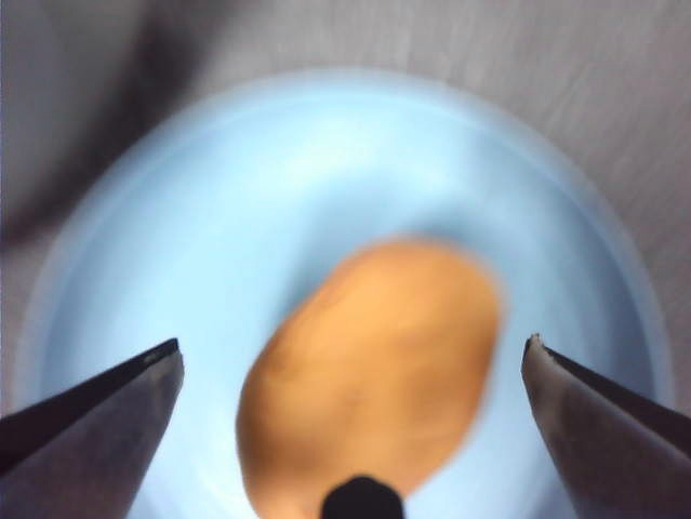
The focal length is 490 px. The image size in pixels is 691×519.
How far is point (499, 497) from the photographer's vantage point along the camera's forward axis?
162 millimetres

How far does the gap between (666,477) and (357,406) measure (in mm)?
62

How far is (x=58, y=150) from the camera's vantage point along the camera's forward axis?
6.60 inches

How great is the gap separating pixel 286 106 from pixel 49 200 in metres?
0.104

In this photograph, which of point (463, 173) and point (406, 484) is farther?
point (463, 173)

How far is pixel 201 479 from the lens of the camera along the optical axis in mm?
170

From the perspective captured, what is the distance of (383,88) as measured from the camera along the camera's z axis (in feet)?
0.554

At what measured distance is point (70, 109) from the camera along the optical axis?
0.530ft

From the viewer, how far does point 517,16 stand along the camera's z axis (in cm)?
19.5

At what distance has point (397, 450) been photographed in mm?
118

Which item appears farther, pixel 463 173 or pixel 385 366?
pixel 463 173

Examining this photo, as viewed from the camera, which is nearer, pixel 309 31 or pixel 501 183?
pixel 501 183

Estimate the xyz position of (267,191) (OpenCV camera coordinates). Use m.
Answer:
(-0.029, -0.025, 0.182)

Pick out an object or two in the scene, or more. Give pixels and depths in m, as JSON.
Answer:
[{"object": "plate", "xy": [271, 184], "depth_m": 0.182}]

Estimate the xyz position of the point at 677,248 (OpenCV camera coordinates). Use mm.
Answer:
(120, -4, 175)

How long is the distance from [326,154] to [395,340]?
0.087 meters

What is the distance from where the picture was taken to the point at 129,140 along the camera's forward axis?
0.198 meters

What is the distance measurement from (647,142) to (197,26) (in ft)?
0.606
